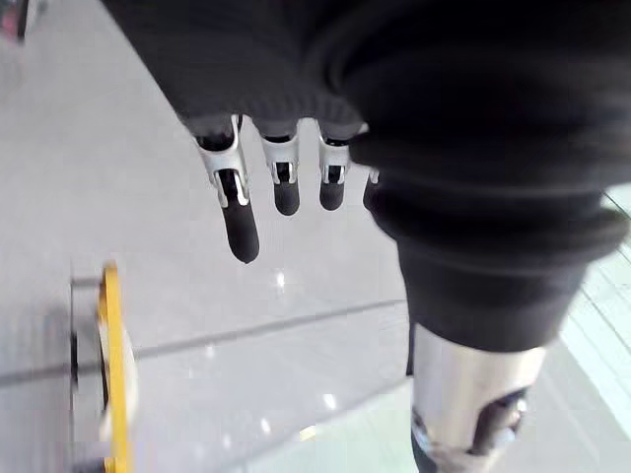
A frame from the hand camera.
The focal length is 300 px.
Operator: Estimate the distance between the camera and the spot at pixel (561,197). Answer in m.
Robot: Roughly 0.059m.
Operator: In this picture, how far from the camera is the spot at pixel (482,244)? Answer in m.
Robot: 0.063m from the camera.
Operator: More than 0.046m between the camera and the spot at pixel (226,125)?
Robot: yes
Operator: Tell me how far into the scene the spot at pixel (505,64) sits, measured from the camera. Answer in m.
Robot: It's roughly 0.047m from the lens.
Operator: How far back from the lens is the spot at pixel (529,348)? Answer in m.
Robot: Its depth is about 0.078m.
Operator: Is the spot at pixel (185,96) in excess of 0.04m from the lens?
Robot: yes
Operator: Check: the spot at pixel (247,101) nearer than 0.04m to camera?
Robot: no
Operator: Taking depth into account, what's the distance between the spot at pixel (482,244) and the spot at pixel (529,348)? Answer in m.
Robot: About 0.037m, straight-line.
